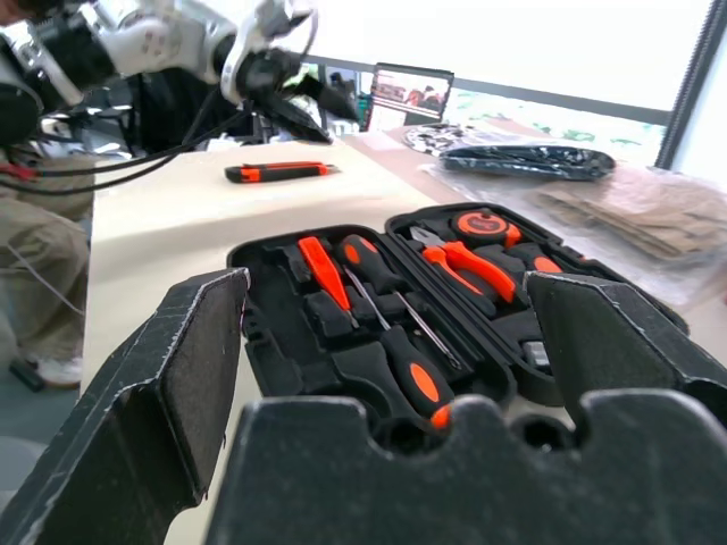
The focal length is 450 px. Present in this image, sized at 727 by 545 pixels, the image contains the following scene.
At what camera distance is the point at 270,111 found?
1.326ft

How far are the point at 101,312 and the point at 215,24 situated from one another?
0.259m

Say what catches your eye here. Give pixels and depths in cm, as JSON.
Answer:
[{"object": "orange-and-black utility knife", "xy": [278, 172], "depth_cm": 62.3}]

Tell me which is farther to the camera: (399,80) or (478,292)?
(399,80)

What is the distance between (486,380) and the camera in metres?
0.275

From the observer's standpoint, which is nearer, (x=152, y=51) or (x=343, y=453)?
(x=343, y=453)

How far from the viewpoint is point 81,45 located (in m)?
0.330

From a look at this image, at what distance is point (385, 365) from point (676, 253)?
314 mm

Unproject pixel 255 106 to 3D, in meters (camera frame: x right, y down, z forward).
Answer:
(-0.093, -0.151, 0.400)

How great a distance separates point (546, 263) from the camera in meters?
0.367

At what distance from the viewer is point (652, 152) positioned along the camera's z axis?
87.8cm

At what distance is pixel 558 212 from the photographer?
51.7 cm

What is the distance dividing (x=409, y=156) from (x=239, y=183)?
0.912ft

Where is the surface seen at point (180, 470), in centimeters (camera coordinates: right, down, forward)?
(-2.6, 2.9, 6.5)

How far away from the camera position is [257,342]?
291mm

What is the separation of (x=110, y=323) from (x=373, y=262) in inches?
8.38

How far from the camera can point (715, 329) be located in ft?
1.121

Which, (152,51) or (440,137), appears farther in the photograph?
(440,137)
